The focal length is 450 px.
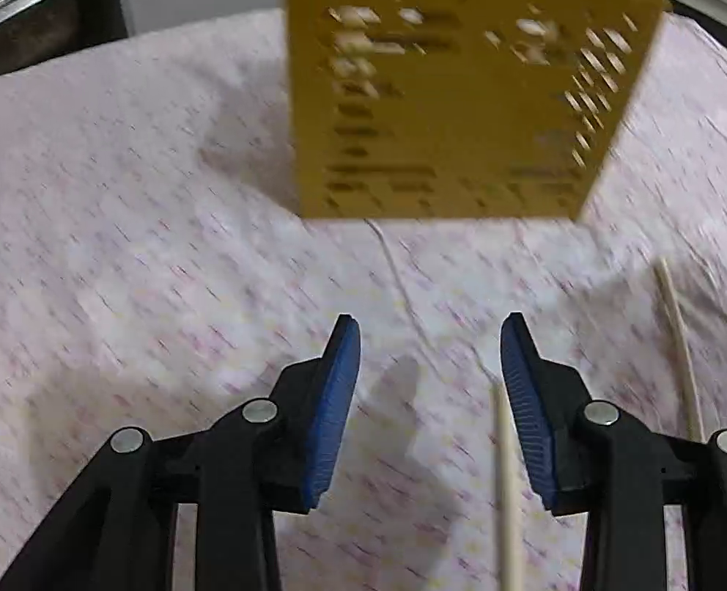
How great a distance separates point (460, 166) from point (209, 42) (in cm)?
27.0

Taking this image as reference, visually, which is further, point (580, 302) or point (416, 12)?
point (580, 302)

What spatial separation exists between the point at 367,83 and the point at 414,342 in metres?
0.106

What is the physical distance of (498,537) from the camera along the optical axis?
14.4 centimetres

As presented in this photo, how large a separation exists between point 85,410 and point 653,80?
1.586 ft

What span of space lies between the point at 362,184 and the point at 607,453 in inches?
6.56

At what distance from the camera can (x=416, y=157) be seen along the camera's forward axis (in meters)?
0.194

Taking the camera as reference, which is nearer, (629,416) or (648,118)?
(629,416)

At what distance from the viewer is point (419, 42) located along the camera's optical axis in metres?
0.147

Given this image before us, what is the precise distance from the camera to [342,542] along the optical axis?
0.475 ft

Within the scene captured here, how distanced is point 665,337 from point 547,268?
2.78 inches

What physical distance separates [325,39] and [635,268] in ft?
0.617

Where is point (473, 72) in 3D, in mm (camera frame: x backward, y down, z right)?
(-157, -86, 42)

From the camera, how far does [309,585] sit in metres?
0.136

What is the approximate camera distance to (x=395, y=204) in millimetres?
217

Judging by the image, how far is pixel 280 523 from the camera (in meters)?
0.148

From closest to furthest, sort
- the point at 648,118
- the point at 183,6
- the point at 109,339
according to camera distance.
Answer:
the point at 109,339 < the point at 648,118 < the point at 183,6

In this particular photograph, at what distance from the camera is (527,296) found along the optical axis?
0.656ft

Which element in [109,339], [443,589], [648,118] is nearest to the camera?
[443,589]

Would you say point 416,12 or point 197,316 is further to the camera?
point 197,316

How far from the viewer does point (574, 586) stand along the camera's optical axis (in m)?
0.128

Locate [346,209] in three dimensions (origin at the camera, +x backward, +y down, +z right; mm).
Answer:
(-220, -42, -9)

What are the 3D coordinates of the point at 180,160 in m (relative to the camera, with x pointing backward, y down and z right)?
(-0.244, -0.075, -0.110)
